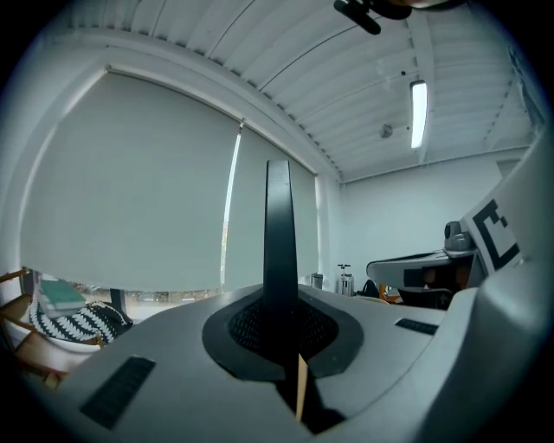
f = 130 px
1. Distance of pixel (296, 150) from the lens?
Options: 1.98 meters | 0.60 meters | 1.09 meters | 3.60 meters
1.98 meters
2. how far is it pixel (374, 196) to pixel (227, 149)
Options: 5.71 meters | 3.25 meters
3.25 meters
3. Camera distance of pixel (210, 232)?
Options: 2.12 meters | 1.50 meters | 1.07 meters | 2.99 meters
1.07 meters
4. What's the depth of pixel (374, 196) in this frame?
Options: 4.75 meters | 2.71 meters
2.71 meters
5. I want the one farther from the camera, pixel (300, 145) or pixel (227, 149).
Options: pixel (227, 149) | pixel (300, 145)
pixel (300, 145)
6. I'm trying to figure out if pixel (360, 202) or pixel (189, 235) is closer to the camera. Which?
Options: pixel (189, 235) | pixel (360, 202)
pixel (189, 235)
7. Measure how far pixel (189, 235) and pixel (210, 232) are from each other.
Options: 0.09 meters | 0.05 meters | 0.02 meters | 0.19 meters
0.19 meters
